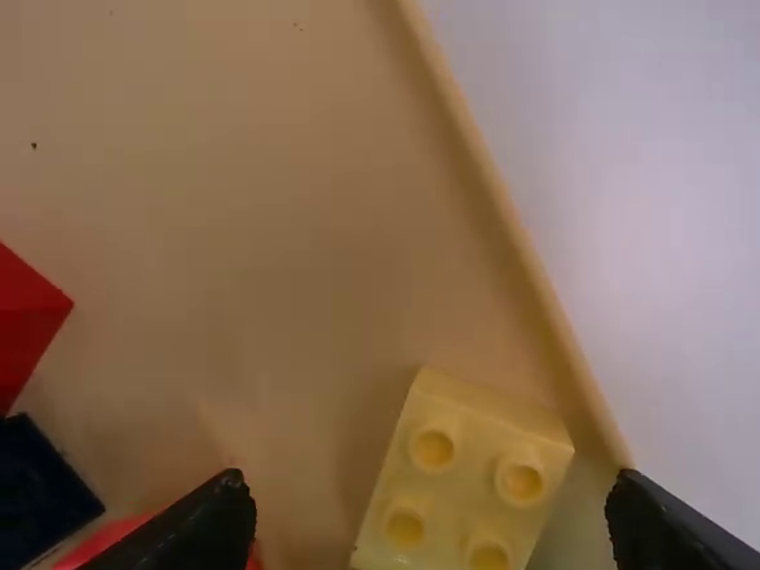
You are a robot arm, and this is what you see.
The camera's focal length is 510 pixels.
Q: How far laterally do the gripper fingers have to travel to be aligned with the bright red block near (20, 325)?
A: Left: 0.089 m
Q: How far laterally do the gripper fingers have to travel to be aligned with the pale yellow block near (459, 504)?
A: Right: 0.006 m
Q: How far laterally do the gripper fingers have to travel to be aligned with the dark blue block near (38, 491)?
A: Left: 0.087 m
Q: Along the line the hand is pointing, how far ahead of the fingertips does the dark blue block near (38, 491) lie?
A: 0.013 m
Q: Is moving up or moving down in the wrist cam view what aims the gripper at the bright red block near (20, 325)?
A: Up
